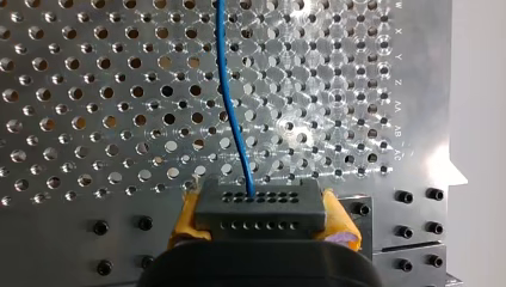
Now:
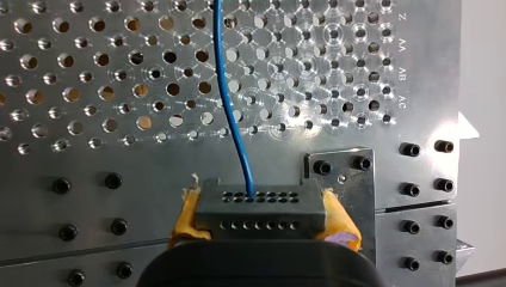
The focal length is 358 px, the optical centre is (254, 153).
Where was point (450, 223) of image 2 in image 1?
[440, 261]
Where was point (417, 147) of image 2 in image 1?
[410, 195]
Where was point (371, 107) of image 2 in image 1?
[370, 159]
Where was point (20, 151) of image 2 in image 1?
[68, 197]
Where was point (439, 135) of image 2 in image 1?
[430, 184]
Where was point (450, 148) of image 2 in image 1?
[440, 196]
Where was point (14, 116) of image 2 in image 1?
[64, 168]
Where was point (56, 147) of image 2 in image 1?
[98, 194]
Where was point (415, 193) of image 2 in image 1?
[409, 235]
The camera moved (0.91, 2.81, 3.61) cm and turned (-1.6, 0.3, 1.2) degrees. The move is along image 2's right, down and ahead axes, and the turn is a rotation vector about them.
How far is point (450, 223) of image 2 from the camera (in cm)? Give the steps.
Match in image 1: (440, 261)
Lens distortion: small
Without the rotation = (440, 261) rotated by (1.6, -0.3, -1.2) degrees = (438, 246)
Parallax in y = 246 − 223 = 23 px
Pixels from centre = 246 − 153 = 93 px
Depth = (focal length × move down − pixels from centre × move ahead) ÷ parallax = (358 × 2.81 − 93 × 3.61) ÷ 23 = (1005.98 − 335.73) ÷ 23 = 670.25 ÷ 23 = 29.1 cm
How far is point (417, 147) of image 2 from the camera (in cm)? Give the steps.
Match in image 1: (410, 195)
Lens distortion: small
Without the rotation = (410, 195) rotated by (1.6, -0.3, -1.2) degrees = (408, 182)
Parallax in y = 182 − 147 = 35 px
Pixels from centre = 182 − 153 = 29 px
Depth = (focal length × move down − pixels from centre × move ahead) ÷ parallax = (358 × 2.81 − 29 × 3.61) ÷ 35 = (1005.98 − 104.69) ÷ 35 = 901.29 ÷ 35 = 25.8 cm
